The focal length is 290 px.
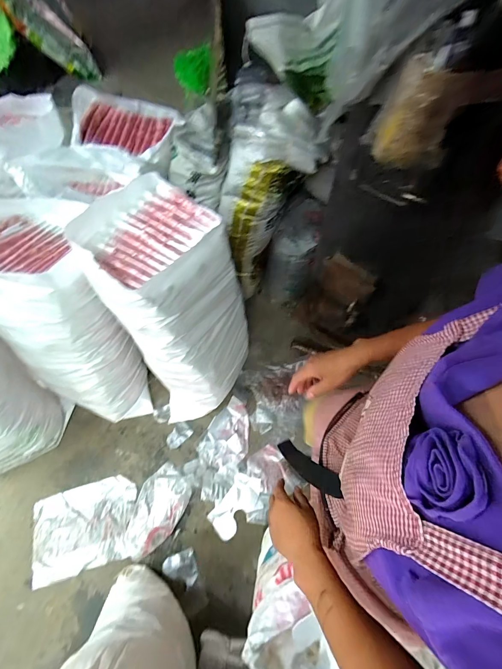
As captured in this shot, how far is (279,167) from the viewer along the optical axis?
878 mm

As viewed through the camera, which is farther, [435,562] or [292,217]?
[292,217]

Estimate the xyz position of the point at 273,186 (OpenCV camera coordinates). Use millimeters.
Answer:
(73, -482, 949)

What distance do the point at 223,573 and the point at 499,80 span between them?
1416 millimetres

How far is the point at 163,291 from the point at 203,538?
93.3 centimetres

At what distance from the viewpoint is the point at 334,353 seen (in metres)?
0.489

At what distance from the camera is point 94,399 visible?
1.127 meters

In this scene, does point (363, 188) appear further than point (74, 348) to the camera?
No

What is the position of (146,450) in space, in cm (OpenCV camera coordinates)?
(-43.2, 48.2, 121.0)

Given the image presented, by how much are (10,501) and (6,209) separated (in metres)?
1.054

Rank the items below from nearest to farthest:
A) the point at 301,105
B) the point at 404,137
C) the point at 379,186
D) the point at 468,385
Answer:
the point at 468,385 < the point at 404,137 < the point at 379,186 < the point at 301,105

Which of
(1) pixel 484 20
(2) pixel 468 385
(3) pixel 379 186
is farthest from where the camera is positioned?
(3) pixel 379 186

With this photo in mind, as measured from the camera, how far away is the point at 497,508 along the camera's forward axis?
0.163 meters

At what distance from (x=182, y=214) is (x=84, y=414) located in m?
0.973

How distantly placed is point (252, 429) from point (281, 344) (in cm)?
41.6

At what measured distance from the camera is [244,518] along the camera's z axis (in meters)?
1.080

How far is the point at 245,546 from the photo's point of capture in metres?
1.052

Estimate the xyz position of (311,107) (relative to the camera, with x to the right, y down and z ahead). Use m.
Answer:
(0.175, -0.660, 0.850)

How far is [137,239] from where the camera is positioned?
2.501ft

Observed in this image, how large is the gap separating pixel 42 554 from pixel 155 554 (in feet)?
1.319

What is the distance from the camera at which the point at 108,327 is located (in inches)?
36.11

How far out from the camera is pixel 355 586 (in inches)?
15.61

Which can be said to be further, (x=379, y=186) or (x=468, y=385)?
(x=379, y=186)
